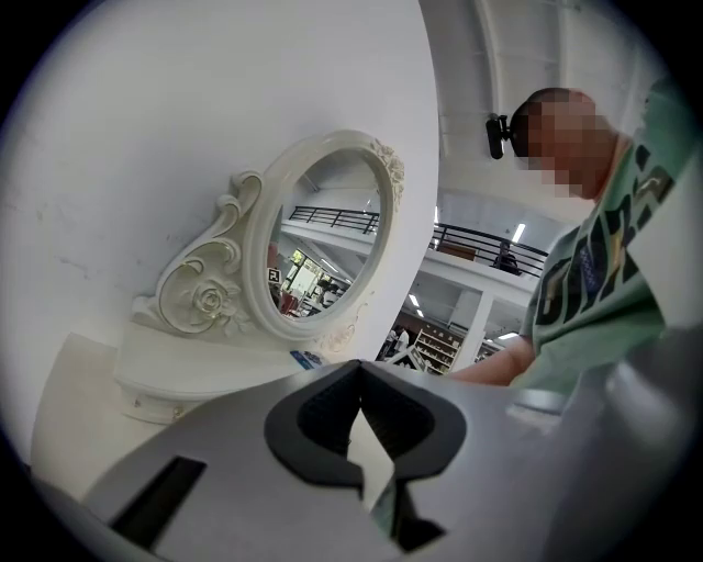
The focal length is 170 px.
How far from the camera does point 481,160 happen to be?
3250 millimetres

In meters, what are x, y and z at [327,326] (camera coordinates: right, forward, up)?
(-0.088, 0.550, -0.159)

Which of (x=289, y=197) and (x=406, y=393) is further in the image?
(x=289, y=197)

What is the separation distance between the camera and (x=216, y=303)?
0.25 metres

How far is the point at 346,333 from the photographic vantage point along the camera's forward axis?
2.212ft

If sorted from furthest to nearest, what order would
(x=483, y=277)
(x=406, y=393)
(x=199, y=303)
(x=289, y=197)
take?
(x=483, y=277)
(x=289, y=197)
(x=199, y=303)
(x=406, y=393)

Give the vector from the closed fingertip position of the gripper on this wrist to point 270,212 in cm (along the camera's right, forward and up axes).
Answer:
(-16.6, 17.5, 18.3)

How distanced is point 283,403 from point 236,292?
0.31 meters

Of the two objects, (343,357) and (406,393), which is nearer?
(406,393)

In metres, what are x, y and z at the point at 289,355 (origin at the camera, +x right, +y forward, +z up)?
(-0.190, 0.448, -0.222)

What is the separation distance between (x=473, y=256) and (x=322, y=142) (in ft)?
12.73

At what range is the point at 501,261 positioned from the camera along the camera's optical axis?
2.84 m

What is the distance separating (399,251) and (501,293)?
291.4 centimetres

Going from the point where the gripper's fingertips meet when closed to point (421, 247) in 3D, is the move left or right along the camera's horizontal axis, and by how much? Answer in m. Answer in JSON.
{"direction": "right", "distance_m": 0.531}

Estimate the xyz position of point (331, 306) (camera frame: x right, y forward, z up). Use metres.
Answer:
(-0.084, 0.614, -0.100)

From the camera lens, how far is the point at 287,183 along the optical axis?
0.29 meters

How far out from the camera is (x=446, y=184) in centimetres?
407.4

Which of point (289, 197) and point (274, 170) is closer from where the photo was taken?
point (274, 170)

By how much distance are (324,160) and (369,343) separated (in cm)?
93.4

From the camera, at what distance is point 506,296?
235.1 centimetres

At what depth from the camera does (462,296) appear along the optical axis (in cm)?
337.5

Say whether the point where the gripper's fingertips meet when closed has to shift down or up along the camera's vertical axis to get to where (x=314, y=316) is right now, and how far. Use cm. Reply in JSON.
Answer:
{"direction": "down", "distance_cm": 7.1}

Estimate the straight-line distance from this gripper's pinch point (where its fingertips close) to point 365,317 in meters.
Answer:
0.68

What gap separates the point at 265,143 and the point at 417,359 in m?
0.53

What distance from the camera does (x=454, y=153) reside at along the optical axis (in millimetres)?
3518

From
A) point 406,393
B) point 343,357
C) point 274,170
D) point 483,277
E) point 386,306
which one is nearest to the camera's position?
point 406,393

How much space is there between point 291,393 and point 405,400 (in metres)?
0.05
